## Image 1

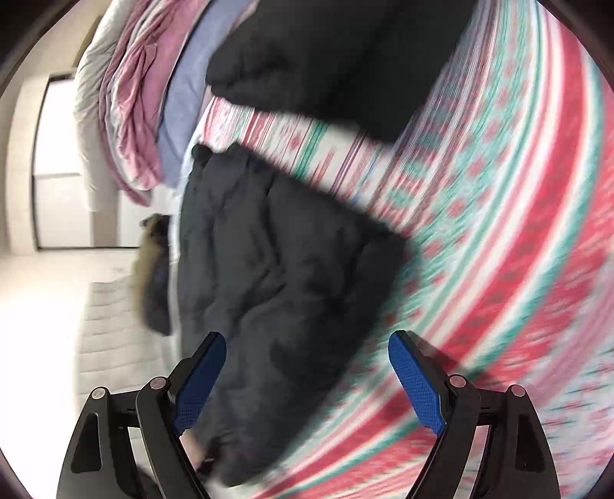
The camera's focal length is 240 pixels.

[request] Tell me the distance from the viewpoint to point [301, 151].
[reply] approximately 17.7 cm
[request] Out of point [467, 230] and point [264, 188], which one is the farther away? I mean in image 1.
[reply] point [264, 188]
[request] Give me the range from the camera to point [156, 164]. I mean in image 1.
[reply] approximately 52.4 cm
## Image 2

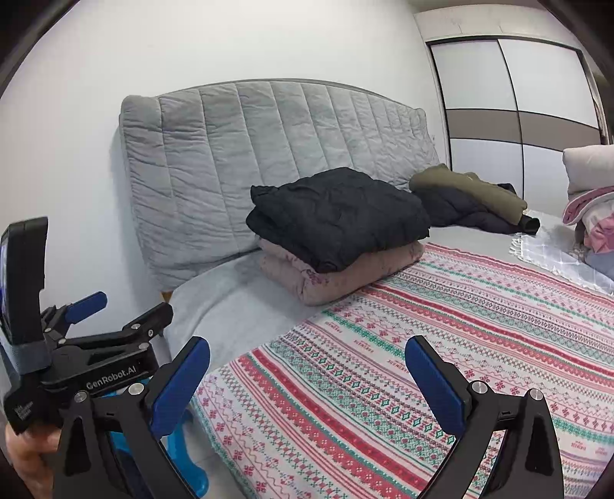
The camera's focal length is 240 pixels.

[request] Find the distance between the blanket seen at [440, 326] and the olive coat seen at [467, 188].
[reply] approximately 67.7 cm
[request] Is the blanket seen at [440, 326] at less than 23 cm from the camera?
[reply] no
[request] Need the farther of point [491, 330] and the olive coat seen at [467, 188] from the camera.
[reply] the olive coat seen at [467, 188]
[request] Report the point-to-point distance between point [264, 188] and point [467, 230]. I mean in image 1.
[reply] approximately 11.0 cm
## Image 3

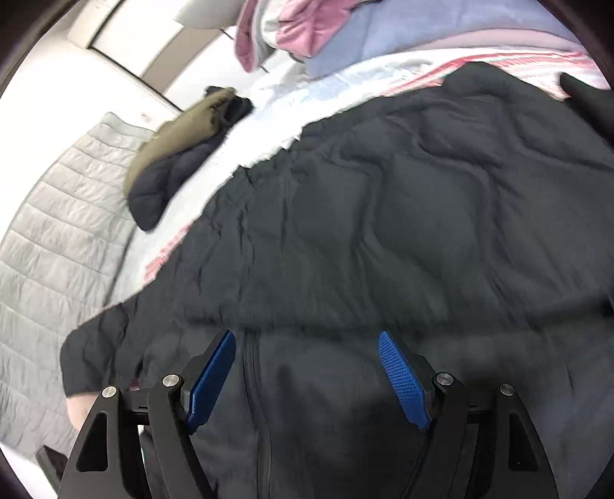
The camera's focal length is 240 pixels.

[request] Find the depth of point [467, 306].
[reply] approximately 8.4 cm
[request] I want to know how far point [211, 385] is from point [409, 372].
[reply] approximately 7.1 cm
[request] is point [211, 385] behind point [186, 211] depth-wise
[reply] no
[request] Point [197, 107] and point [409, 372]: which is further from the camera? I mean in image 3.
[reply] point [197, 107]
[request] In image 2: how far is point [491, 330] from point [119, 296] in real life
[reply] approximately 99.4 cm
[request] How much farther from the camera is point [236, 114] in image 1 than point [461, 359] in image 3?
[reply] 21.8 cm
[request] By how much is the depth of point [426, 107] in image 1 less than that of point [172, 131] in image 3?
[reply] 44.3 cm
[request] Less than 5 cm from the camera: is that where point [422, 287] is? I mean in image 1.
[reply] no
